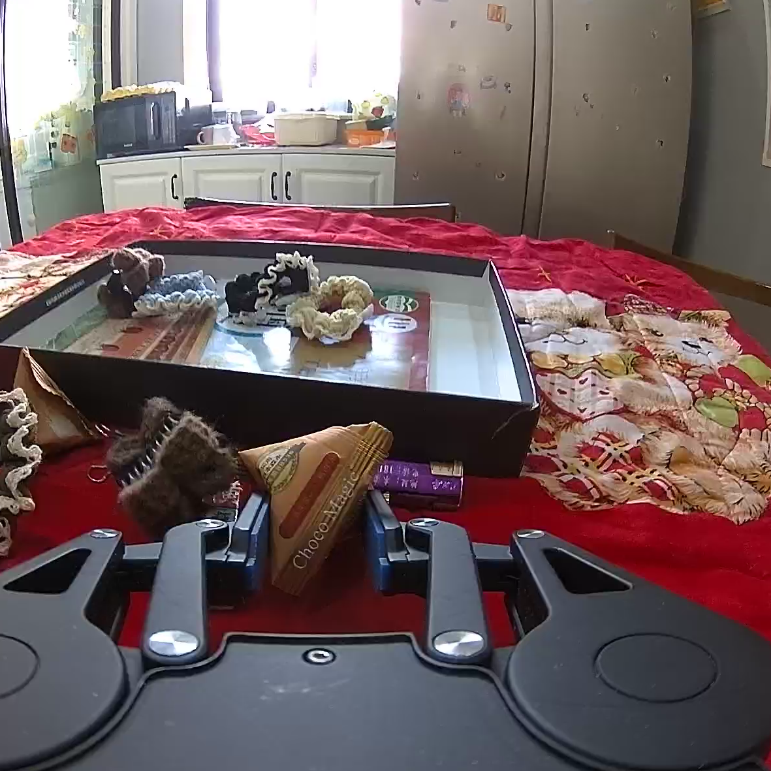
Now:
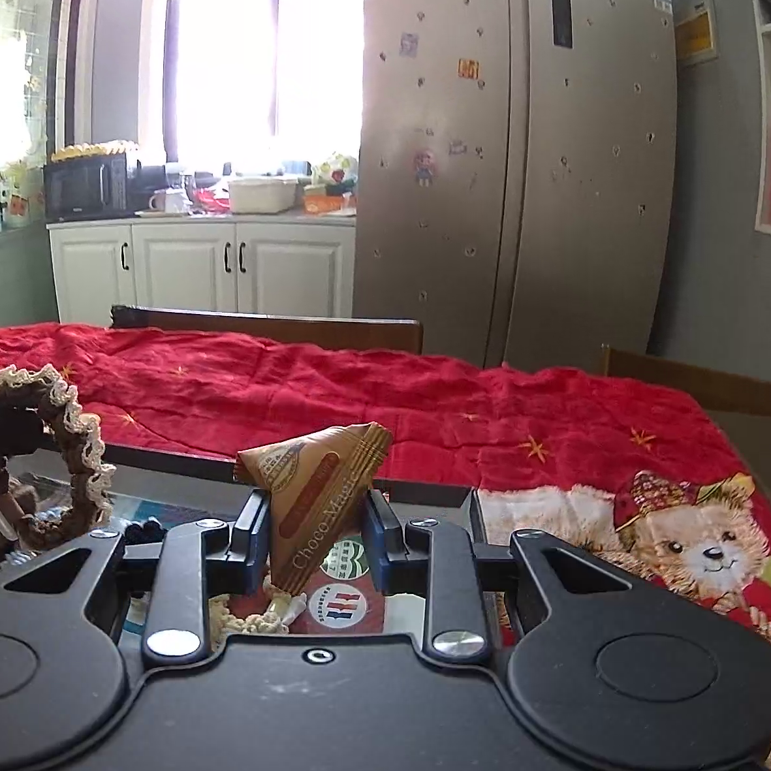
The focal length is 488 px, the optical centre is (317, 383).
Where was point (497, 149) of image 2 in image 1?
[524, 85]
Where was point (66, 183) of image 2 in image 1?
[115, 122]
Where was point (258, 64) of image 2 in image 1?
[299, 11]
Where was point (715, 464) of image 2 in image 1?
[698, 301]
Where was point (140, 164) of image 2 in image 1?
[188, 102]
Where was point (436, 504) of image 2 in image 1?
[464, 273]
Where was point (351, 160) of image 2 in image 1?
[390, 98]
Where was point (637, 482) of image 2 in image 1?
[626, 298]
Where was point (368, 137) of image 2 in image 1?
[406, 72]
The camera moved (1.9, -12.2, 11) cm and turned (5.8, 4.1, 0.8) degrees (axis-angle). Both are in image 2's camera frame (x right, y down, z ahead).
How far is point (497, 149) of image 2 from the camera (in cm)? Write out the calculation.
Same point in image 1: (524, 85)
Lens distortion: too large to triangulate
Depth ≈ 110.7 cm
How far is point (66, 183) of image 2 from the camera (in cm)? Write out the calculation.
Same point in image 1: (115, 122)
Lens distortion: too large to triangulate
Depth ≈ 176.7 cm
